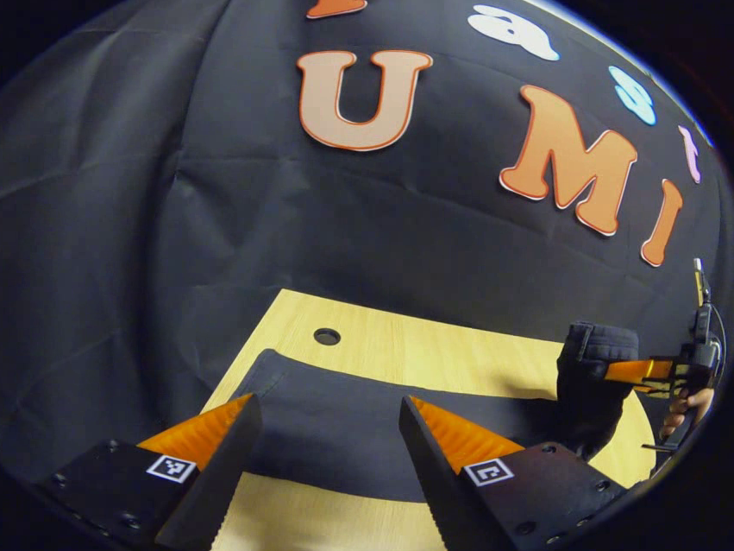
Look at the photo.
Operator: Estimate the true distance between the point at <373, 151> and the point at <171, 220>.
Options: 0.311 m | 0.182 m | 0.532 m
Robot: 0.532 m
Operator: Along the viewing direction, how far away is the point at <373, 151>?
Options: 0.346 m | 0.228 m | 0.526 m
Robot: 0.526 m
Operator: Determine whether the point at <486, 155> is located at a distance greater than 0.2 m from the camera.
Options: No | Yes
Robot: Yes
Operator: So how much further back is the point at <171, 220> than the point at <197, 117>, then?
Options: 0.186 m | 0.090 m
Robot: 0.090 m
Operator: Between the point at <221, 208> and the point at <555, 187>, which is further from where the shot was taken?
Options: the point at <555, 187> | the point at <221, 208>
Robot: the point at <221, 208>
